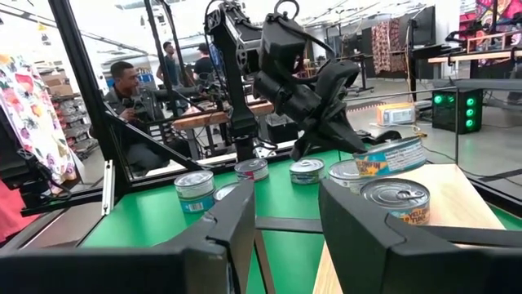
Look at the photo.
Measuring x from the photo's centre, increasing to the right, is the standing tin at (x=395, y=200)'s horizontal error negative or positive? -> positive
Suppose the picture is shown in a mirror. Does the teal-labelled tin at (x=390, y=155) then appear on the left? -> yes
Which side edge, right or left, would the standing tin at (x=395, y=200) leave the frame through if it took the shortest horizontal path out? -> right
